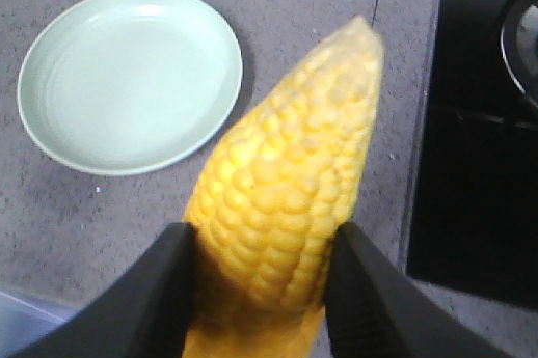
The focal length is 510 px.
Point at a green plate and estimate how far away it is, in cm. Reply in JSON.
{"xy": [130, 76], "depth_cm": 47.8}
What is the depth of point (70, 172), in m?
0.439
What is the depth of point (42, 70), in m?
0.470
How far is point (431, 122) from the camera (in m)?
0.451
